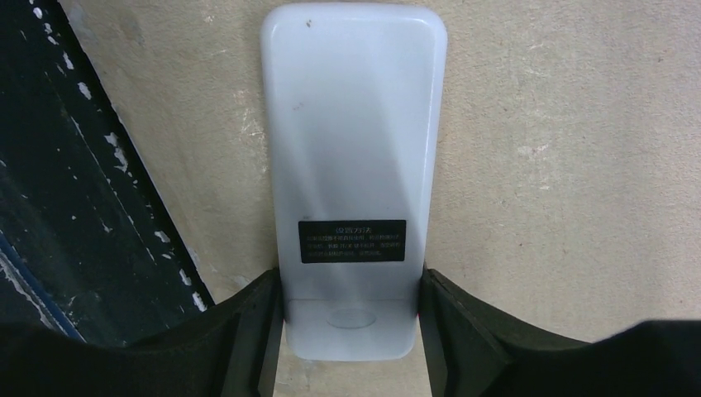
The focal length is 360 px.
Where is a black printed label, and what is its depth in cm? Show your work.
Location: (334, 240)
Endpoints: (300, 242), (405, 240)
Apparent size = √((405 − 300)² + (242 − 240)²) = 105 px
Real size ≈ 3.6 cm
Depth = focal length × real size / apparent size = 360 × 3.6 / 105 = 12.3 cm
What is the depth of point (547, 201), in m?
0.14
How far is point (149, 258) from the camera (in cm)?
14.6
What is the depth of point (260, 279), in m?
0.12
